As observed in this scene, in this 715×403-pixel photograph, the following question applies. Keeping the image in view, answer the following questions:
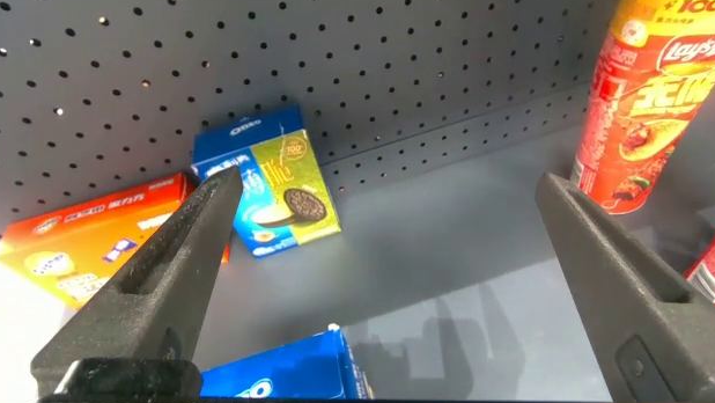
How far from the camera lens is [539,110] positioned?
427 mm

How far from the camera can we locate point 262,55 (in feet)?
1.038

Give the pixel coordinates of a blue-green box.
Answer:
[278,182]

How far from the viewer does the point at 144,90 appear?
0.312m

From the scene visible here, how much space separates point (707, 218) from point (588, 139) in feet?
0.429

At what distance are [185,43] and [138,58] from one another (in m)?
0.039

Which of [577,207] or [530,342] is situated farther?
[530,342]

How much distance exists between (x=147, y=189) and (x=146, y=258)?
315 mm

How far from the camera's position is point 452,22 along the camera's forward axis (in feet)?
1.106

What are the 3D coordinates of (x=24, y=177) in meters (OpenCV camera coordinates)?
(-0.301, -0.021, 0.337)

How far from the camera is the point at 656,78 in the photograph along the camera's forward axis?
10.90 inches

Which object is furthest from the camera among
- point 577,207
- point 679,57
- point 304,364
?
point 679,57

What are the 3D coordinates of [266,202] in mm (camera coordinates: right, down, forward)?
(-86, 1, 354)

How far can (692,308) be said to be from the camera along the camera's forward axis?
7.6 cm

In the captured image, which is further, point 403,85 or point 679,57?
point 403,85

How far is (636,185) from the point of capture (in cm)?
34.4

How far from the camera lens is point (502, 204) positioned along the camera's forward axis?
40.6 centimetres

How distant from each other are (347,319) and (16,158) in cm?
32.2
